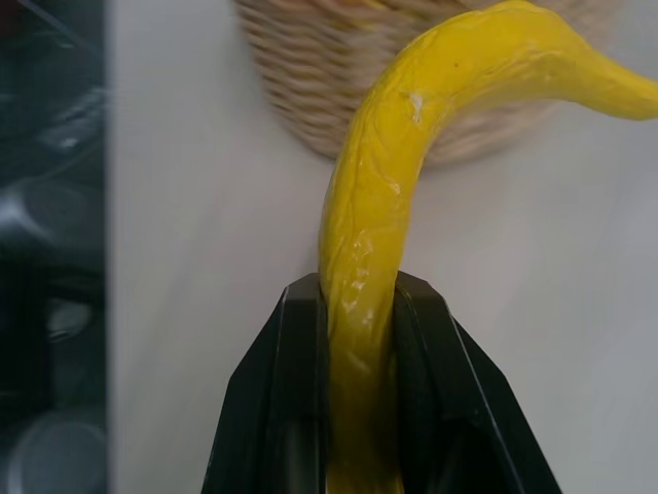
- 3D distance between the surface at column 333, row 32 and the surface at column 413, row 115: 0.084 metres
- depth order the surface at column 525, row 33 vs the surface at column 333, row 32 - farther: The surface at column 333, row 32
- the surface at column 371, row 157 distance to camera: 0.077 metres
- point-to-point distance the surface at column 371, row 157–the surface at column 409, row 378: 0.040 metres
